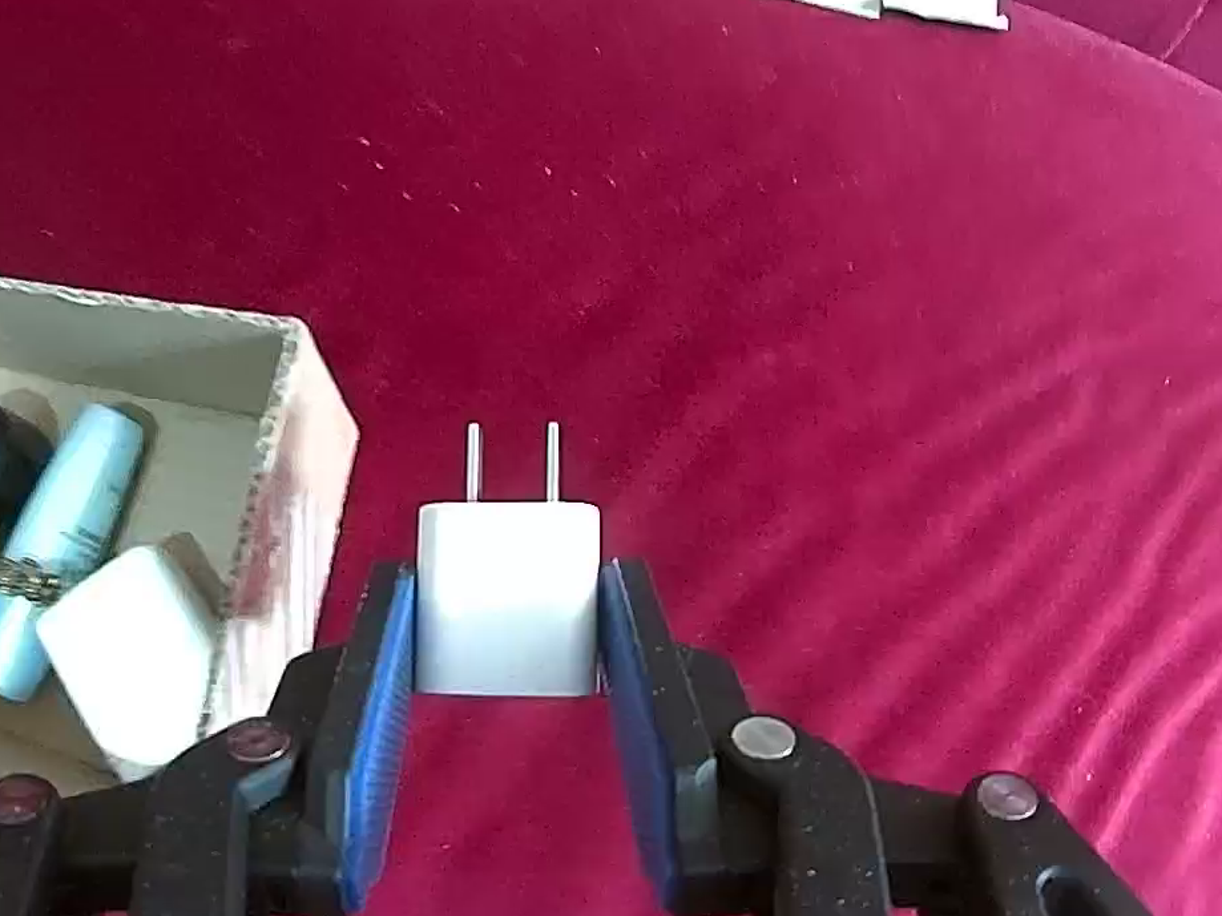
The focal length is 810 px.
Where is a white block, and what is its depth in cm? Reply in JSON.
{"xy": [134, 669], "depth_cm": 17.1}
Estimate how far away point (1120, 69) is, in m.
0.310
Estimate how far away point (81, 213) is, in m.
0.263
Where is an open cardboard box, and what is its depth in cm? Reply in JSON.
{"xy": [314, 436], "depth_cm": 18.6}
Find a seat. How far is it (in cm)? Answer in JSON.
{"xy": [926, 317], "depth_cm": 24.5}
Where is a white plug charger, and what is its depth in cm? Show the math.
Pixel: (509, 596)
Opposite edges: (416, 558), (603, 562)
Apparent size = sqrt((603 - 416)^2 + (562 - 558)^2) = 187 px
Physical size ≈ 2.7 cm
Depth = focal length * physical size / apparent size = 810 * 2.7 / 187 = 11.7 cm
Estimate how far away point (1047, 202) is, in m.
0.270
